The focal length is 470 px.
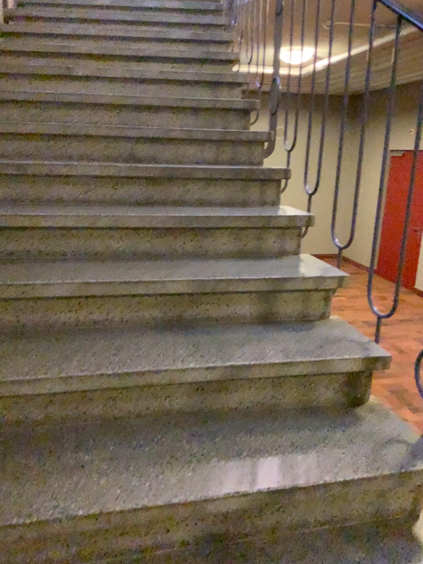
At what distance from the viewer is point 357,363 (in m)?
1.35

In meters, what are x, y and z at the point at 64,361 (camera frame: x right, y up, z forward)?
(-0.40, -0.23, 1.27)

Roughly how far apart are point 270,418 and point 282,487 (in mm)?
257

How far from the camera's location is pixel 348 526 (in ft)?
3.77

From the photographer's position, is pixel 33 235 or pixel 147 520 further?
pixel 33 235

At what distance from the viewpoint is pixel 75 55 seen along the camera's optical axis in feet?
9.62

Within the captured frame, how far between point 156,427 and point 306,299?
0.70m

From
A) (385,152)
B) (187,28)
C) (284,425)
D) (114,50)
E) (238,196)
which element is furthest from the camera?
(187,28)

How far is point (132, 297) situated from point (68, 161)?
863 millimetres

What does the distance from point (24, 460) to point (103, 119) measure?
1741 mm

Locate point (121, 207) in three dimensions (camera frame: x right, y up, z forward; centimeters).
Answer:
(-35, 27, 185)

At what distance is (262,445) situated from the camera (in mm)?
1199

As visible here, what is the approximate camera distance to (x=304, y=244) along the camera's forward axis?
196cm

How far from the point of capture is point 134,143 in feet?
7.41

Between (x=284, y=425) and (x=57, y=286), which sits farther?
(x=57, y=286)

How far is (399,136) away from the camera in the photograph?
137cm

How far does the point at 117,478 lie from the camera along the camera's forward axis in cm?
106

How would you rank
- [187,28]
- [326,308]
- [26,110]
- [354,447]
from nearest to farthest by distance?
[354,447]
[326,308]
[26,110]
[187,28]

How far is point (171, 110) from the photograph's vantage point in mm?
2533

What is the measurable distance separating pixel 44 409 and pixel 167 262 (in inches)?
25.4

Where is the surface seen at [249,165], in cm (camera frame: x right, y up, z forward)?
(18, 53, 222)

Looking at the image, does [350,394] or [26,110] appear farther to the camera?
[26,110]

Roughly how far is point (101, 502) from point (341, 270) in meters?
1.13
